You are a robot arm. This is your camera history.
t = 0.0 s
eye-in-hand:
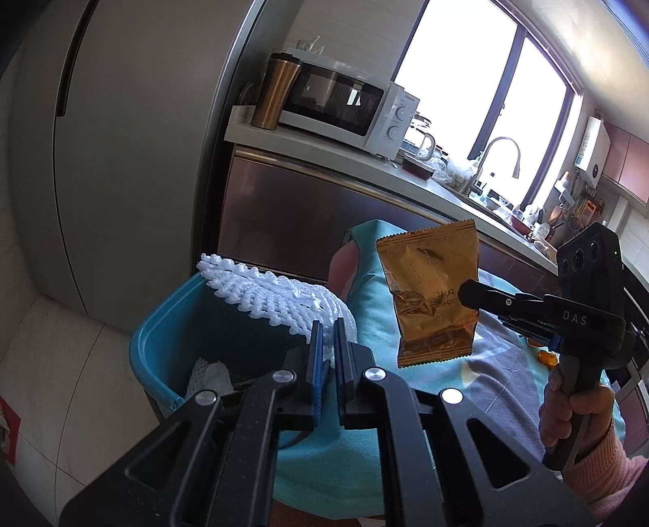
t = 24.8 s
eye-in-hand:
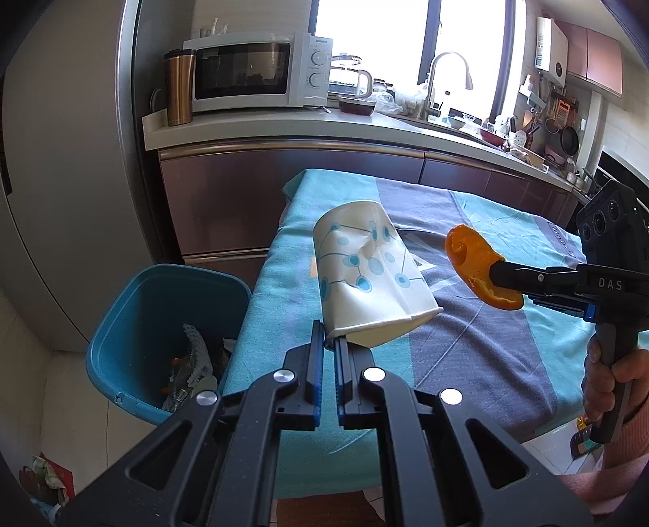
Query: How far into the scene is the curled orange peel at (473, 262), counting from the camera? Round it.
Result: 15 cm
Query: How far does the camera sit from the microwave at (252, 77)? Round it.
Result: 55 cm
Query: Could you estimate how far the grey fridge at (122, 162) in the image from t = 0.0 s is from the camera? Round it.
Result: 39 cm
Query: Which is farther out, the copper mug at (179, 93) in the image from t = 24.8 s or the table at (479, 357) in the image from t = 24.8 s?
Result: the copper mug
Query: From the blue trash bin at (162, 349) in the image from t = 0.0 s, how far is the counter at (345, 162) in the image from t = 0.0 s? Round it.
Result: 53 cm
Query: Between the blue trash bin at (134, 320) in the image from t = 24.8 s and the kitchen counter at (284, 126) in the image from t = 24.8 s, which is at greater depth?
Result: the kitchen counter
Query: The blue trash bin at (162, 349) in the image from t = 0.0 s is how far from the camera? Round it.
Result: 23 cm
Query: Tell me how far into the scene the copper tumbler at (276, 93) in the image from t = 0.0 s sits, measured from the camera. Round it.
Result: 49 cm
